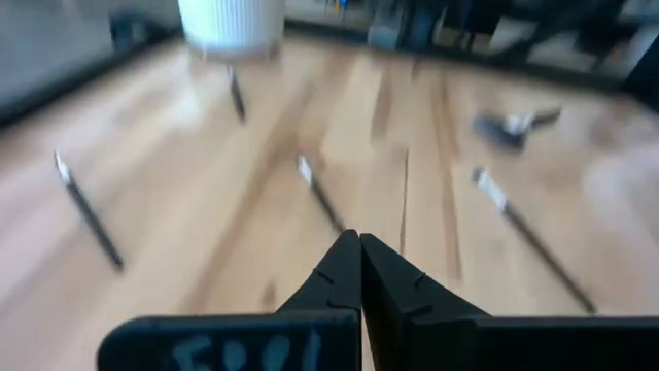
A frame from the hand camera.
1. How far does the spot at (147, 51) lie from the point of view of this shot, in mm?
454
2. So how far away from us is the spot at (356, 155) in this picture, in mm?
335
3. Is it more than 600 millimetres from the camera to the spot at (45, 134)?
No
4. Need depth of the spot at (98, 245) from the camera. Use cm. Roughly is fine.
22
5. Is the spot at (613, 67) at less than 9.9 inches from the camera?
No
